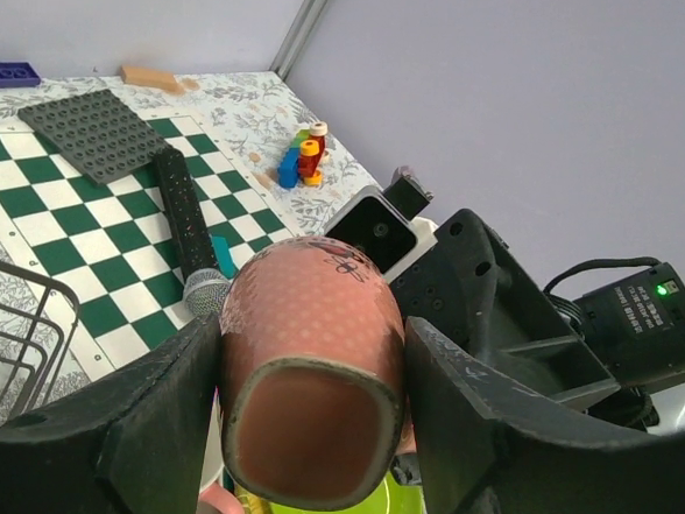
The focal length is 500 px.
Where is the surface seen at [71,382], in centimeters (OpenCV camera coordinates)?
(-22.5, 10.4, 40.1)

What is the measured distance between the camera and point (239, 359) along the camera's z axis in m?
0.13

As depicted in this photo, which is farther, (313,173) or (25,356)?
(313,173)

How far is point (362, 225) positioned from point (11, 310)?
32.7 centimetres

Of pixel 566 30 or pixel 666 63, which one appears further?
pixel 566 30

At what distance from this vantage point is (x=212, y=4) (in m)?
0.72

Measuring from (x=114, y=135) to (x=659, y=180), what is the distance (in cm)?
69.2

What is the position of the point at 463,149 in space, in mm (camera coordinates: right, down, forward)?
(189, -169, 801)

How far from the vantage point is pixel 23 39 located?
563mm

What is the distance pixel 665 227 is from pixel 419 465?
694 mm

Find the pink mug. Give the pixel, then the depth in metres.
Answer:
(311, 307), 0.140 metres

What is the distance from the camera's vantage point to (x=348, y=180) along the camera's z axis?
2.719 feet

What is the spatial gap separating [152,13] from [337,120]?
365 millimetres

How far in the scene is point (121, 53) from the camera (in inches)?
26.54

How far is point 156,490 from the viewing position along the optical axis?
0.277 feet

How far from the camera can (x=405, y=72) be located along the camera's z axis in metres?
0.82

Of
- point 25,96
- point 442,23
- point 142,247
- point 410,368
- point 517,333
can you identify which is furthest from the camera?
point 442,23

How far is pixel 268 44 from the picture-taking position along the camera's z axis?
0.88m
